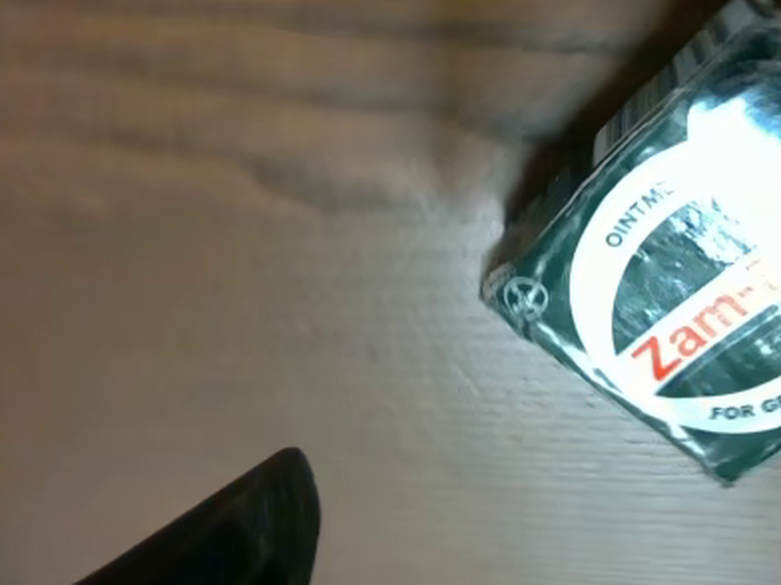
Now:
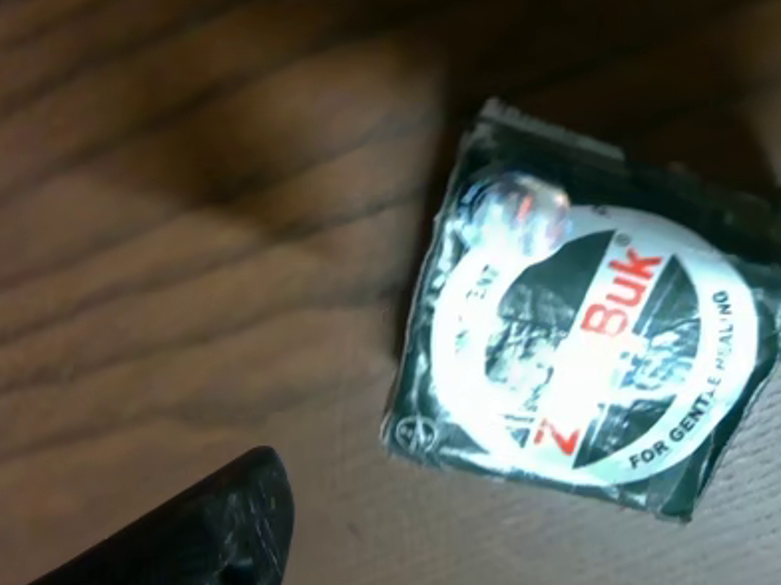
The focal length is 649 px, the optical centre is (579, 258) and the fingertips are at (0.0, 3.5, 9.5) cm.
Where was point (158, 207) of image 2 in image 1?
out of view
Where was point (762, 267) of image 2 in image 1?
out of view
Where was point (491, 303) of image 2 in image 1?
[672, 204]
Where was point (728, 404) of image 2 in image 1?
out of view
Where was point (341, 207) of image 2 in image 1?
[536, 31]
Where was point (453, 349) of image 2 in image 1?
[608, 231]
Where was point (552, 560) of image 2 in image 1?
[547, 457]
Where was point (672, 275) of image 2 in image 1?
out of view
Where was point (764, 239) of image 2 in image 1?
out of view
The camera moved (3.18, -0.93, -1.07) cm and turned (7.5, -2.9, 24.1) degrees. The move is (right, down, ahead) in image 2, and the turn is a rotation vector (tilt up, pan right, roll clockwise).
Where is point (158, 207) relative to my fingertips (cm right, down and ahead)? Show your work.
In image 1: out of view, so can't triangulate
Estimated depth ~ 12.1 cm
Right of the camera = (x - centre x) * depth / focal length = (158 - 579) * 12.1 / 649 = -7.8 cm
Down from the camera = (y - centre y) * depth / focal length = (207 - 258) * 12.1 / 649 = -1.0 cm
From the fingertips = (right, down, depth) - fingertips = (-7.8, -1.0, 12.1) - (0.0, 3.5, 9.5) = (-7.8, -4.5, 2.6) cm
Would the fingertips close on that exact spot? no
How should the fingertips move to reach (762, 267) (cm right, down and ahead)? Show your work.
In image 1: out of view, so can't triangulate
Estimated depth ~ 10.4 cm
Right of the camera = (x - centre x) * depth / focal length = (762 - 579) * 10.4 / 649 = 2.9 cm
Down from the camera = (y - centre y) * depth / focal length = (267 - 258) * 10.4 / 649 = 0.1 cm
From the fingertips = (right, down, depth) - fingertips = (2.9, 0.1, 10.4) - (0.0, 3.5, 9.5) = (2.9, -3.4, 0.9) cm
Would the fingertips close on that exact spot? no
